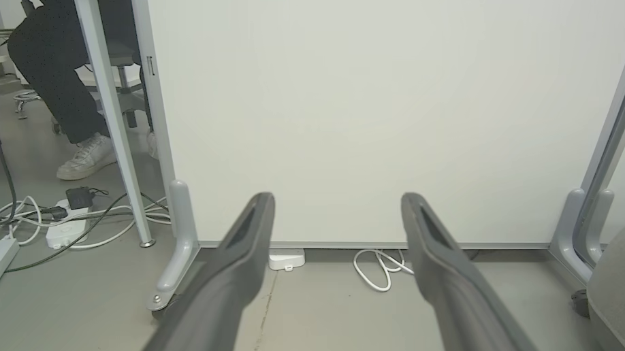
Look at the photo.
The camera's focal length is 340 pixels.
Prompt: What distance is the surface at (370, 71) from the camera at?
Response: Roughly 66.2 cm from the viewpoint.

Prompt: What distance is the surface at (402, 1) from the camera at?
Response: Roughly 60.4 cm from the viewpoint.

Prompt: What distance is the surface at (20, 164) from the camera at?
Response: Roughly 155.4 cm from the viewpoint.

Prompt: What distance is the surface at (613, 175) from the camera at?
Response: Roughly 72.6 cm from the viewpoint.

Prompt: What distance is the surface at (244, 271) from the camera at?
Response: Roughly 7.6 cm from the viewpoint.

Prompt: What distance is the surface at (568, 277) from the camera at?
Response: Roughly 80.1 cm from the viewpoint.

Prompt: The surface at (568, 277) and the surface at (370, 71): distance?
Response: About 75.3 cm apart.

